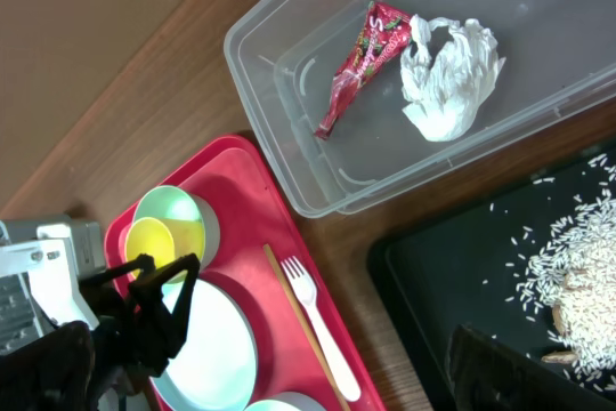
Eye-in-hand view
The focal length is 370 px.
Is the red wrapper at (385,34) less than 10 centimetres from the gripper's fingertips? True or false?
false
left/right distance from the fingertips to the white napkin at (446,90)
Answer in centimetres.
14.2 centimetres to the right
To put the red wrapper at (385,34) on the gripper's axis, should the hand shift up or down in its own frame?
up
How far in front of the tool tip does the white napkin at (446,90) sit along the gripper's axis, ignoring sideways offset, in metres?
0.239 metres
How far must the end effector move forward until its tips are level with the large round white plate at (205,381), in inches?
10.4 inches
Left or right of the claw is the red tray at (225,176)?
left
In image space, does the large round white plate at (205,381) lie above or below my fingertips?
below
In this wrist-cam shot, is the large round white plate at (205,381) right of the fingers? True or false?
false
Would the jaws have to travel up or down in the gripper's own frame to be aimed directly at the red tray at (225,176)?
down
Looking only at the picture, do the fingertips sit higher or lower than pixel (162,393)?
higher
